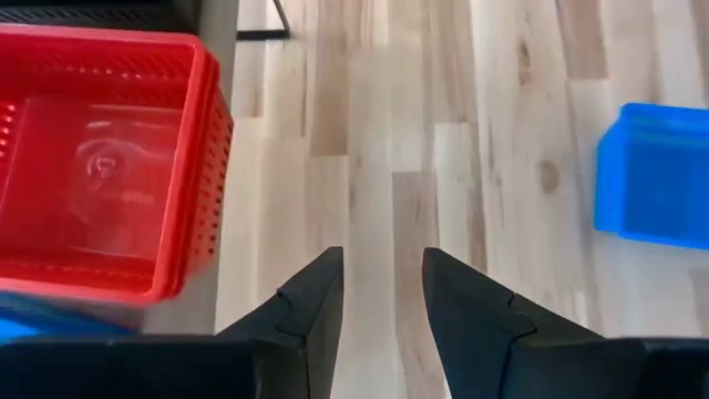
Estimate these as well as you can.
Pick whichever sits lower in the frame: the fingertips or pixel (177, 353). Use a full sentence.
In the frame, pixel (177, 353) appears lower than the fingertips.
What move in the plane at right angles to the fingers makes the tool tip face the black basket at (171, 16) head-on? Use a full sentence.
Move 12.0 centimetres left and 8.7 centimetres up to align with the black basket at (171, 16).
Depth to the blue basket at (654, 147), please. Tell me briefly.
The blue basket at (654, 147) sits about 34.3 centimetres away.
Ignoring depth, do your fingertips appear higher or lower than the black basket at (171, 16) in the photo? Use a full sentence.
The fingertips are lower in the photo.
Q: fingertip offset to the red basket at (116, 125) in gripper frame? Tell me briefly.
About 16.3 centimetres left, 2.4 centimetres up and 13.1 centimetres forward.
